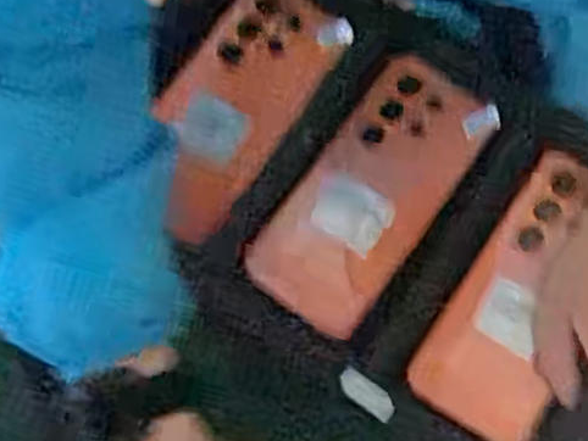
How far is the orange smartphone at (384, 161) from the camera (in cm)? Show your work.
Edge pixels: (454, 84), (287, 310)
True span across the view: about 17.3 cm
Apparent span = sqrt((454 - 287)^2 + (310 - 84)^2) = 281 px
Focal length: about 900 px
Depth = focal length * true span / apparent span = 900 * 17.3 / 281 = 55.4 cm
